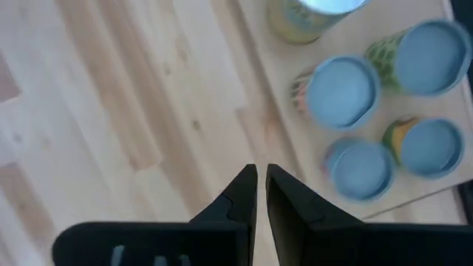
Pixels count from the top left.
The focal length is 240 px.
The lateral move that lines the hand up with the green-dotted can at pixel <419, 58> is 146 mm right.
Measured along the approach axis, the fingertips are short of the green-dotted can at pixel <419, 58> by 122 mm.
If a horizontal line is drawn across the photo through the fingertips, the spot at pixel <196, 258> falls below it.
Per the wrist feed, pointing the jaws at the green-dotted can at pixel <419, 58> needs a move up.
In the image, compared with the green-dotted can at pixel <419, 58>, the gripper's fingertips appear lower.
